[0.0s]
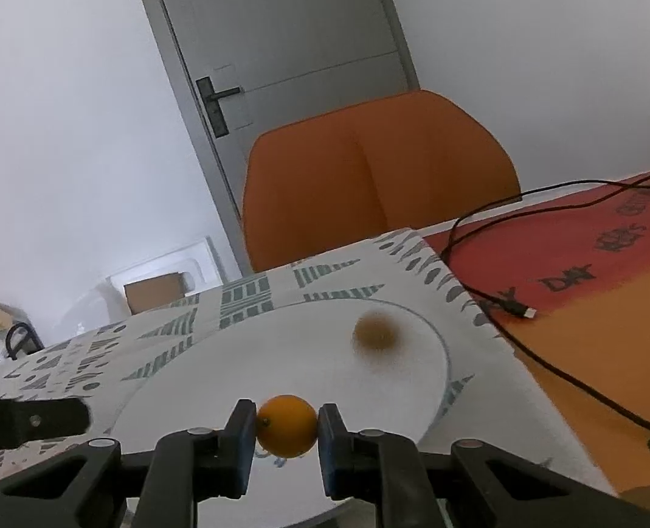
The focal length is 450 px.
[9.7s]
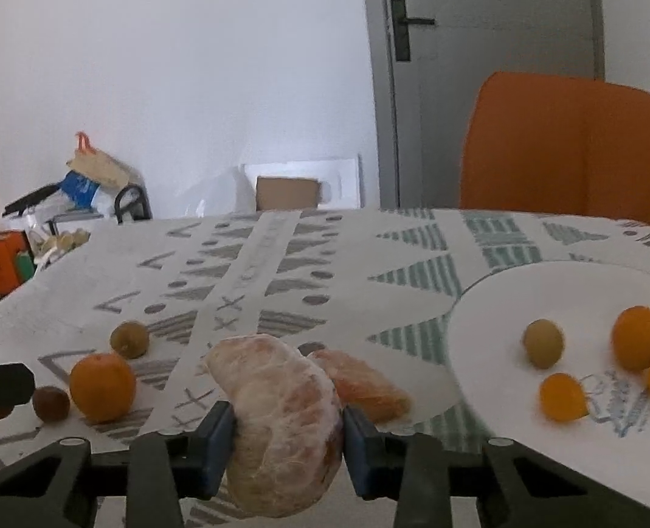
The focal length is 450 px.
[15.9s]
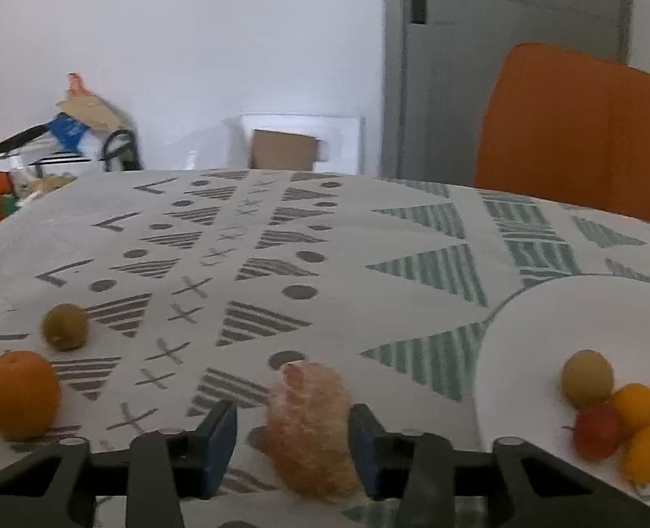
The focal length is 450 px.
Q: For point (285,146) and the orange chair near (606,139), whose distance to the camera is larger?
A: point (285,146)
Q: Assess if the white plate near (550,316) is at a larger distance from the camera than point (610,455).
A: yes
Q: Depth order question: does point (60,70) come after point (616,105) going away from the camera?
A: yes
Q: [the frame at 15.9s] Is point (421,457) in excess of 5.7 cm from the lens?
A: yes
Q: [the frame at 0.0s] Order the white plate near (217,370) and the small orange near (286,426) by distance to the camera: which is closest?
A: small orange
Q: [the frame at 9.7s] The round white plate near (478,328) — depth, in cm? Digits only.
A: 24.4
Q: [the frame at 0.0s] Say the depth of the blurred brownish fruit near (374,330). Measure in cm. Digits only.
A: 29.6
